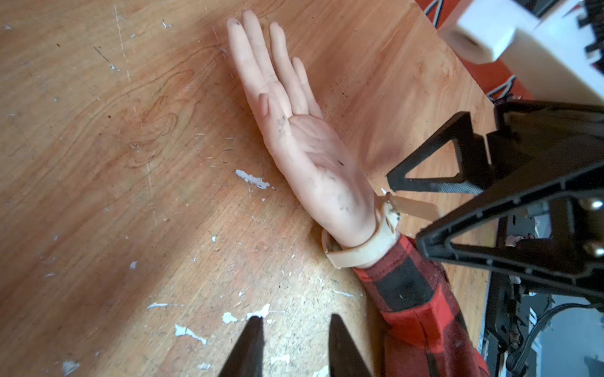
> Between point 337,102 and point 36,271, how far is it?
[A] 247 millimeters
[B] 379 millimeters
[A]
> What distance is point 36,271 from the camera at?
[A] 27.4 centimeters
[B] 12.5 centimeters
[B]
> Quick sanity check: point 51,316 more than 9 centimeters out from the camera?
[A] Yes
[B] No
[A]
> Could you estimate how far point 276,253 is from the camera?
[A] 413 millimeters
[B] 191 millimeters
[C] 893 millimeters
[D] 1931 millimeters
[B]
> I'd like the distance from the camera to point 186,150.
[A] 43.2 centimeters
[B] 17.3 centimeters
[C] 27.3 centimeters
[B]
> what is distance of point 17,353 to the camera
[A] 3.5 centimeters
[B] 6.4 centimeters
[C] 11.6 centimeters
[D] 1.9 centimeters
[C]
